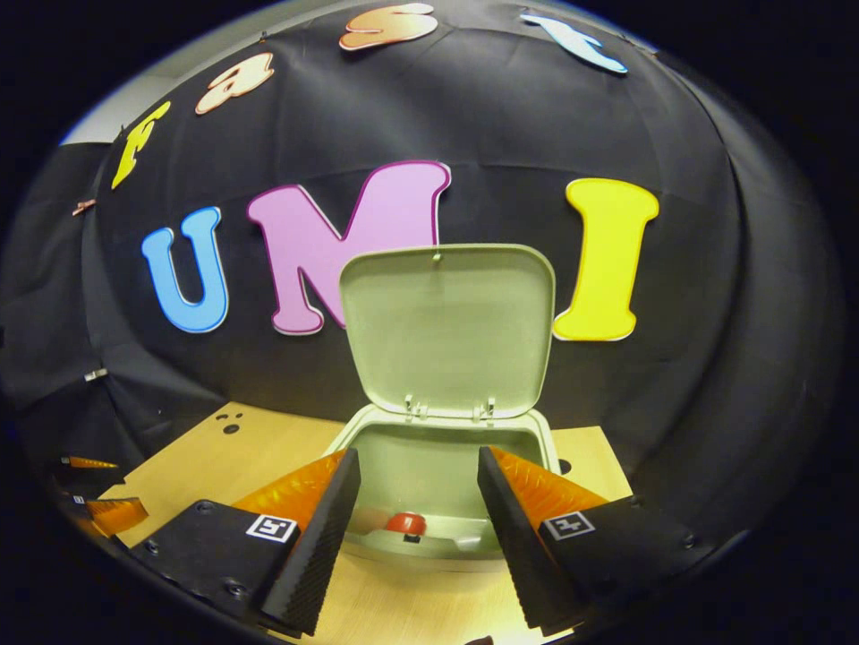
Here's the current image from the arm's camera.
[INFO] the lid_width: 19.4 centimetres
